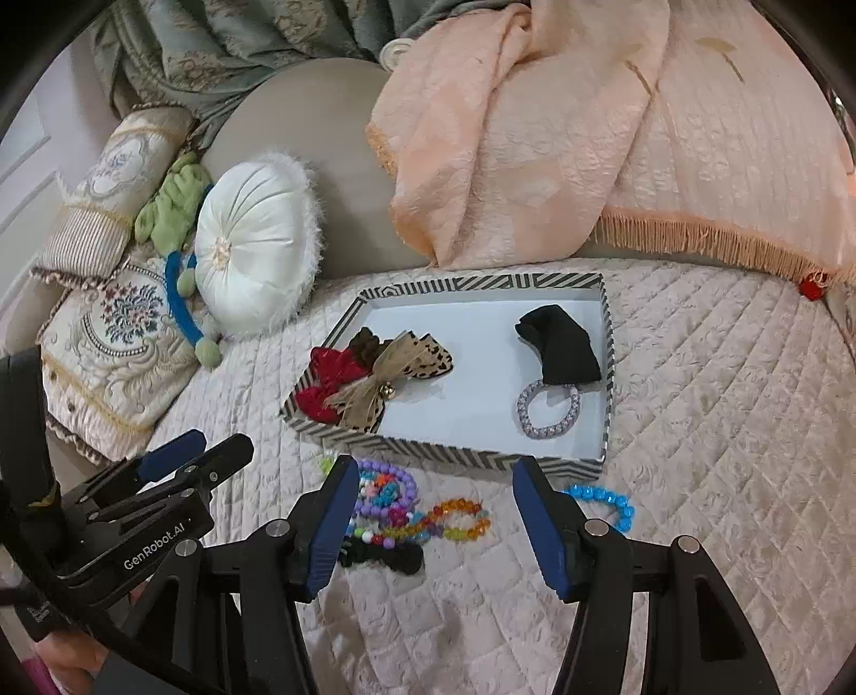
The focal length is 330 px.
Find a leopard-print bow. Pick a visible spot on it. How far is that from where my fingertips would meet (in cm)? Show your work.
Where the fingertips would meet: pixel (433, 470), depth ≈ 12.9 cm
Leopard-print bow: pixel (420, 358), depth ≈ 32.3 cm
Ahead = object depth − fingertip depth = 32.3 − 12.9 = 19.4 cm
Right of the fingertips ≈ -1.1 cm
Down from the fingertips ≈ -5.7 cm
Straight-line distance = √(ahead² + right² + down²) = √(19.4² + (-1.1)² + (-5.7)²) = 20.2 cm
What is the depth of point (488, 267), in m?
0.465
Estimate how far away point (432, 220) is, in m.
0.454
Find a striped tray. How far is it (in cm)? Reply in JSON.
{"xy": [459, 416], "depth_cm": 30.3}
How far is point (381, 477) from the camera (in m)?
0.280
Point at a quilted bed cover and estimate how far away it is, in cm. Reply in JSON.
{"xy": [482, 621], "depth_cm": 17.5}
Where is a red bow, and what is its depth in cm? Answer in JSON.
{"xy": [334, 368], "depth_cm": 38.1}
